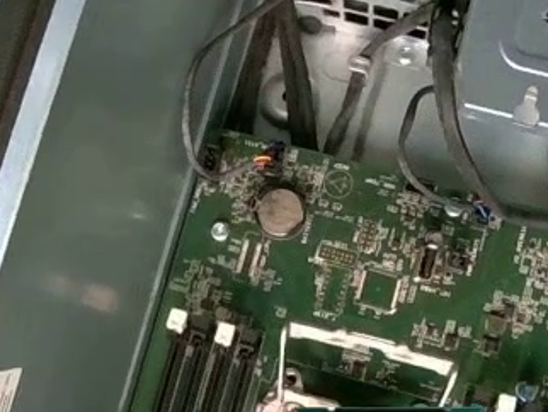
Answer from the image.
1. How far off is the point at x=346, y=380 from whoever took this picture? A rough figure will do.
approximately 28 cm
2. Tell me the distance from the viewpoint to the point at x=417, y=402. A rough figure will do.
approximately 27 cm
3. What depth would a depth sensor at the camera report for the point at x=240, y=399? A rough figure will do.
approximately 28 cm
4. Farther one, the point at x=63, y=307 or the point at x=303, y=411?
the point at x=63, y=307
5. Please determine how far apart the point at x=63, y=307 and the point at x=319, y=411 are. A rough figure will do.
approximately 10 cm
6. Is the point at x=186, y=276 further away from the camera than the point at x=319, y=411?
yes
